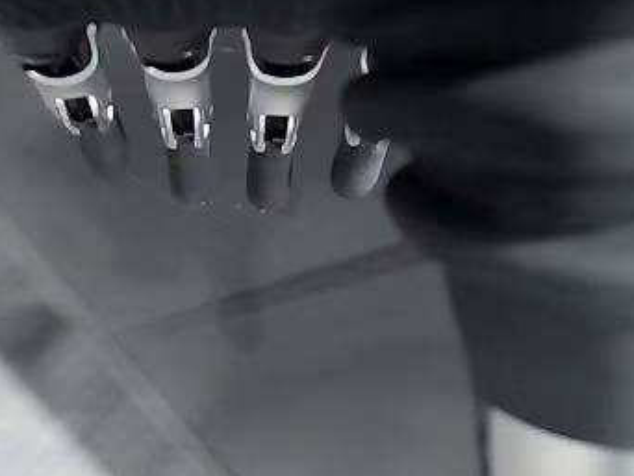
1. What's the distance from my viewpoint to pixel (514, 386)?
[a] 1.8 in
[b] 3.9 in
b
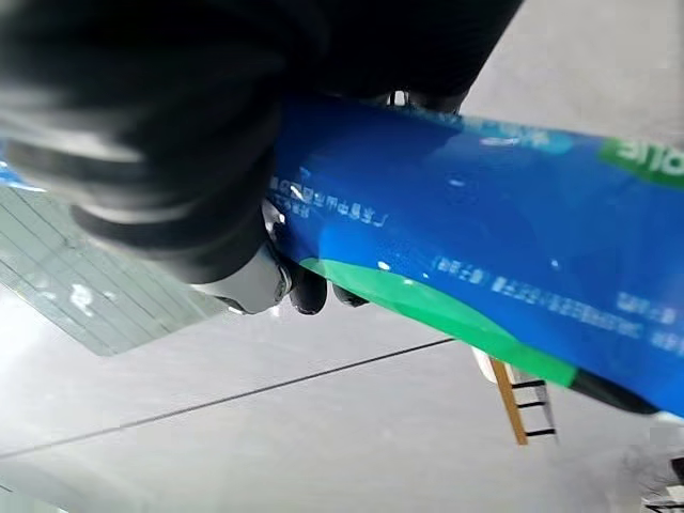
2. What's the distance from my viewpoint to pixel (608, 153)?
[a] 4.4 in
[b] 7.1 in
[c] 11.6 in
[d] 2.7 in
d
